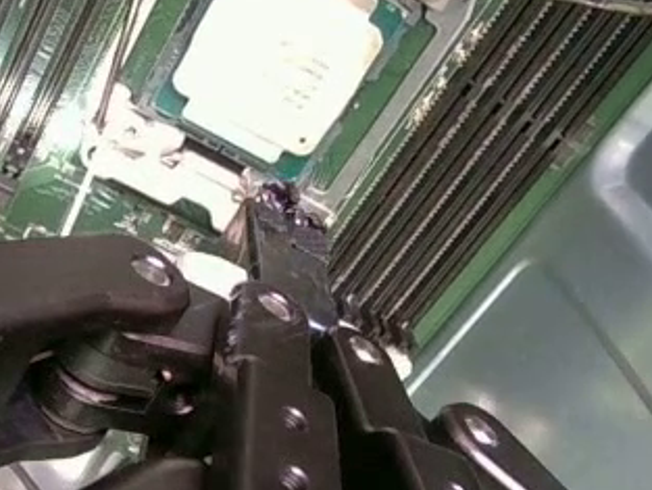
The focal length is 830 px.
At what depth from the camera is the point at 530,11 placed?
0.220 metres

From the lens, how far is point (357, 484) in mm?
106

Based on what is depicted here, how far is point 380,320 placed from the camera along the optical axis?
9.93 inches

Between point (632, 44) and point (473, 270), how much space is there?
0.241 ft

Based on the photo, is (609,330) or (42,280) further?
(609,330)

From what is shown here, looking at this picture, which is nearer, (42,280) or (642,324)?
(42,280)

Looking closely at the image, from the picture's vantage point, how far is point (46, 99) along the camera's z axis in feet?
0.693

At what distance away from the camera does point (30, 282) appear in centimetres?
9.4

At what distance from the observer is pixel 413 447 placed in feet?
0.336

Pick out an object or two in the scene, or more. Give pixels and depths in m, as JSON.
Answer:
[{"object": "cpu", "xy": [280, 51], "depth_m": 0.208}]

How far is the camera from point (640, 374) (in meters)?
0.193

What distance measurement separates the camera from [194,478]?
0.085 m

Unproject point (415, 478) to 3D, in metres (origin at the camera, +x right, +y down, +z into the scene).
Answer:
(0.010, 0.027, 0.096)

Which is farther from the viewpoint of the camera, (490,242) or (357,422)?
(490,242)

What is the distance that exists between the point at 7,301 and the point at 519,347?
0.563 ft

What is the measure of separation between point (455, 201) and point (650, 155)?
5.1 cm

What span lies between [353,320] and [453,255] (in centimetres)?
3.5

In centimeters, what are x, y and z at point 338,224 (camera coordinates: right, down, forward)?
(0.3, -0.6, 24.2)
